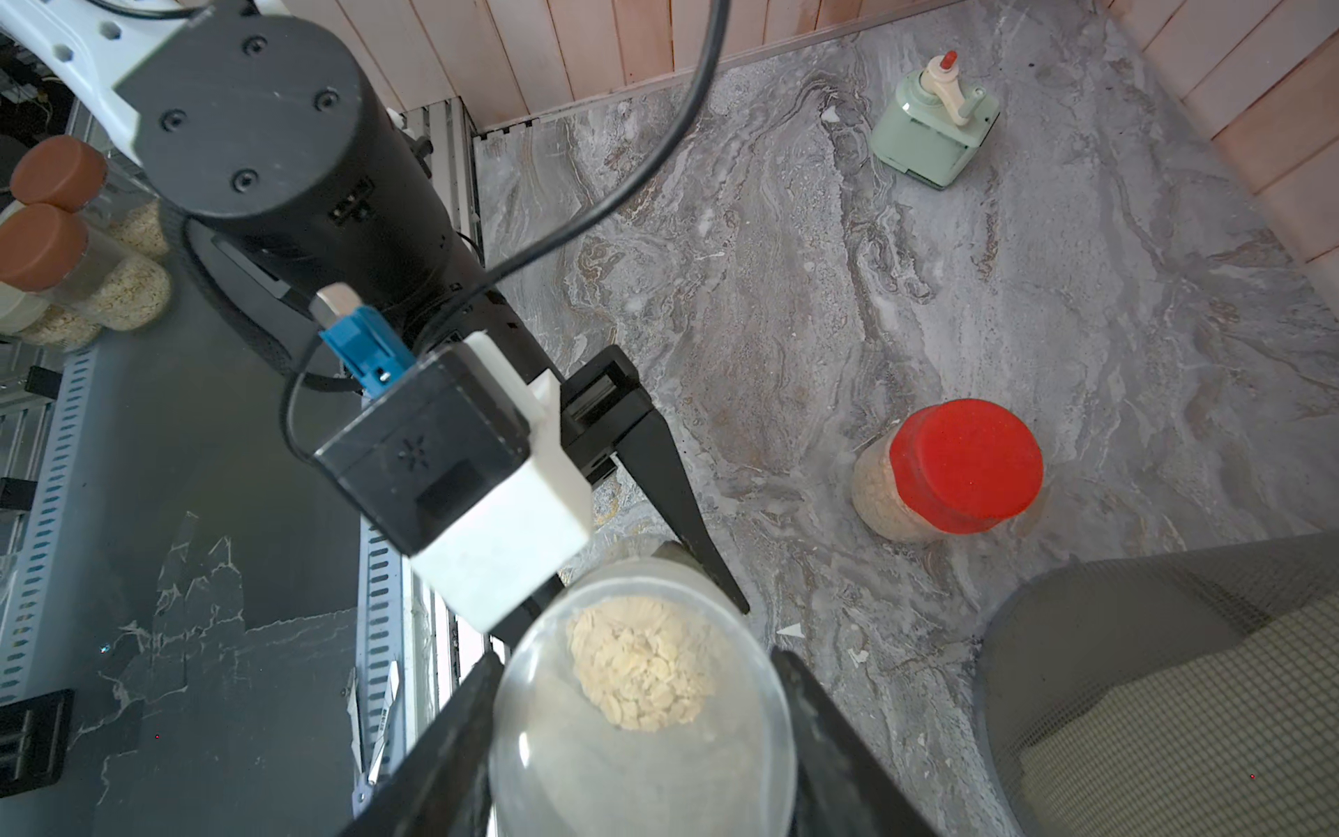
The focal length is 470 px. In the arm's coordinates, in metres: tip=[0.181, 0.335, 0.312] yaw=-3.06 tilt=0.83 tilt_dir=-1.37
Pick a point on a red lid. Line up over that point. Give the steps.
Red lid: at (964, 455)
Where the gripper would land: (646, 679)
Gap right in the image ≈ 0.157 m
Gap up in the image ≈ 0.085 m
Image right, in the arm's axes = (cos(yaw), sin(yaw)) = (cos(-3.06), sin(-3.06)) = (-0.997, -0.082)
Image up, in the arm's axes = (-sin(yaw), cos(yaw)) = (0.082, -0.997)
Move = gap right × image right + gap up × image up = 0.157 × (-0.997, -0.082) + 0.085 × (0.082, -0.997) = (-0.150, -0.098) m
New position = tip + move = (0.181, 0.335) + (-0.150, -0.098) = (0.031, 0.237) m
Length of the move = √((-0.150)² + (-0.098)²) = 0.179 m
Lined up before the move (within 0.02 m)? 0.179 ≥ 0.02, so no
